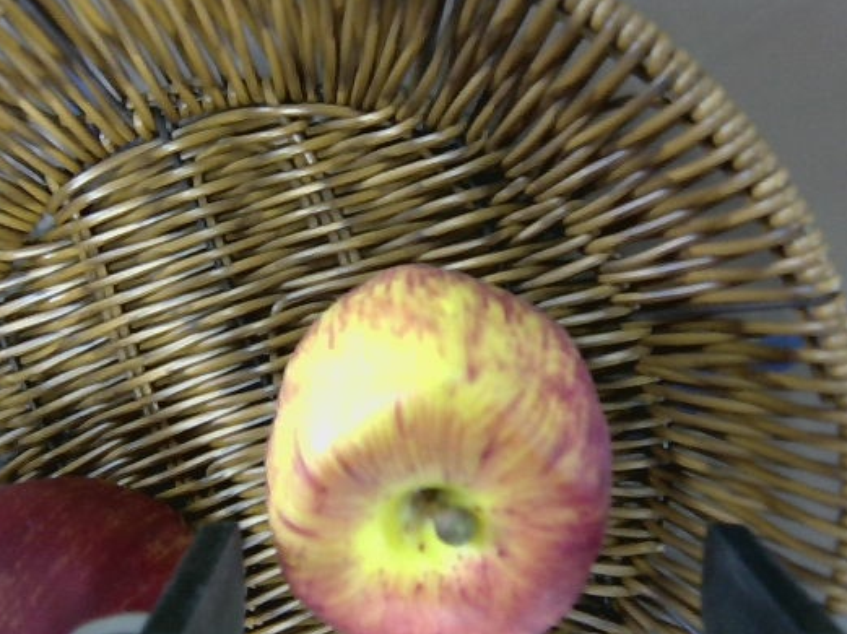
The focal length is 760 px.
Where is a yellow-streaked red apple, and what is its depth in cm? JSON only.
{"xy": [439, 460], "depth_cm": 14.1}
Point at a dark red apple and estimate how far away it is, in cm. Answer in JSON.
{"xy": [18, 574], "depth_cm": 15.8}
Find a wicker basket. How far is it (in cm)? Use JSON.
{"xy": [356, 182], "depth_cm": 19.1}
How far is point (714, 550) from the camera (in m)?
0.13
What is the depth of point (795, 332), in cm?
16.7
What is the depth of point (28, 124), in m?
0.18
